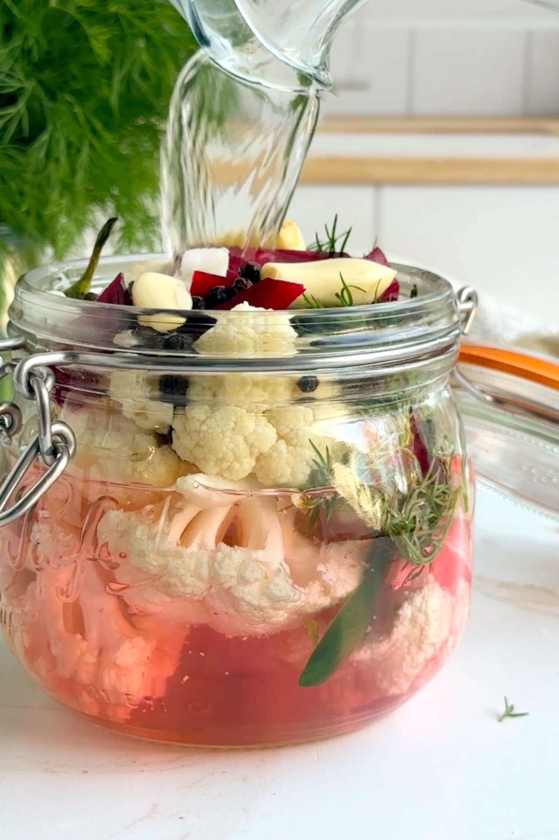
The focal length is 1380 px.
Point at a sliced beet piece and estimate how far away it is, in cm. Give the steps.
Location: (267, 295)
Endpoints: (215, 306), (304, 288)
Size in the image = sqrt((304 - 215)**2 + (306 - 288)**2) = 91 px
True size ~ 2.1 cm
Distance = focal length * true size / size in the image = 1380 * 2.1 / 91 = 31.8 cm
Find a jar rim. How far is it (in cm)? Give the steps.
Location: (311, 327)
Endpoints: (12, 311), (459, 331)
Size in the image = sqrt((459 - 12)**2 + (331 - 311)**2) = 447 px
True size ~ 10.0 cm
Distance = focal length * true size / size in the image = 1380 * 10.0 / 447 = 30.9 cm
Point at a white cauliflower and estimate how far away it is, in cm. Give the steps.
Location: (226, 567)
Endpoints: (100, 542), (357, 582)
Size in the image = sqrt((357 - 100)**2 + (582 - 542)**2) = 260 px
True size ~ 5.6 cm
Distance = focal length * true size / size in the image = 1380 * 5.6 / 260 = 29.7 cm
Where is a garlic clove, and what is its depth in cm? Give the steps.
Location: (330, 279)
Endpoints: (260, 275), (391, 280)
Size in the image = sqrt((391 - 260)**2 + (280 - 275)**2) = 131 px
True size ~ 3.1 cm
Distance = focal length * true size / size in the image = 1380 * 3.1 / 131 = 32.7 cm
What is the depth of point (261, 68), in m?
0.35
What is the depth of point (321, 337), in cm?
29.8
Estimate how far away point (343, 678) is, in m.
0.31
